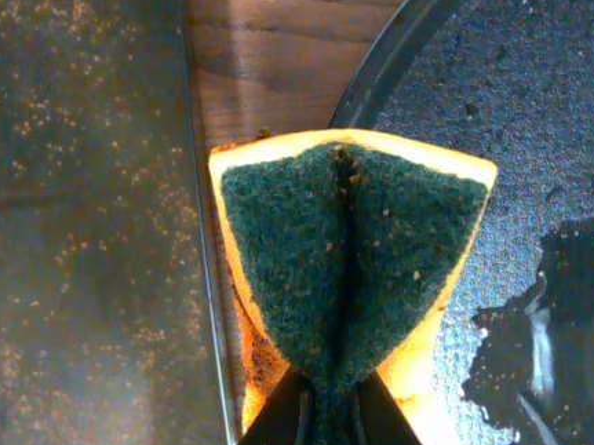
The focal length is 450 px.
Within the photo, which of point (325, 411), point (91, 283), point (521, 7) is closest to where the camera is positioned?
point (325, 411)

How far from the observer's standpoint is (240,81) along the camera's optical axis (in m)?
0.175

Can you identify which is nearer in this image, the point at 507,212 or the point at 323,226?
the point at 323,226

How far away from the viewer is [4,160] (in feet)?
0.586

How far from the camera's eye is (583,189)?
17.5cm

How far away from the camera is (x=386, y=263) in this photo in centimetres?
8.7

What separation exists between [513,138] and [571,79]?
3.2 centimetres

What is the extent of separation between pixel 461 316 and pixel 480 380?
0.031 metres

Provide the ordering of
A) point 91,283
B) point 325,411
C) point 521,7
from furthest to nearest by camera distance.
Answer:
point 91,283
point 521,7
point 325,411

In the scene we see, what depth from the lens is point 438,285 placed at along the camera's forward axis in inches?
3.42

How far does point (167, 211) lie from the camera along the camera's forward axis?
0.180 metres

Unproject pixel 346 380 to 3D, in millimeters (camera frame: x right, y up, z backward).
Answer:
(9, -29, -81)

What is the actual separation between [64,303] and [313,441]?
0.484 ft

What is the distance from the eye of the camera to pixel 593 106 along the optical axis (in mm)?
170

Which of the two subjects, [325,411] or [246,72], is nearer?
[325,411]

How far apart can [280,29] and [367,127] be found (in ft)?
0.165

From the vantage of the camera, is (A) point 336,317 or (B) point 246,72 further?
(B) point 246,72

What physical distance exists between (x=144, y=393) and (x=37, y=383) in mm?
43

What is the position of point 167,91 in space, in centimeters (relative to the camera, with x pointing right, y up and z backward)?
(-4.9, 5.0, -17.4)

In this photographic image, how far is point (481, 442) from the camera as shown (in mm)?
191

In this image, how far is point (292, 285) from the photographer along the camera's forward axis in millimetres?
85

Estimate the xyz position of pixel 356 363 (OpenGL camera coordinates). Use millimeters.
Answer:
(11, -26, -83)

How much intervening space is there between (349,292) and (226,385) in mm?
122
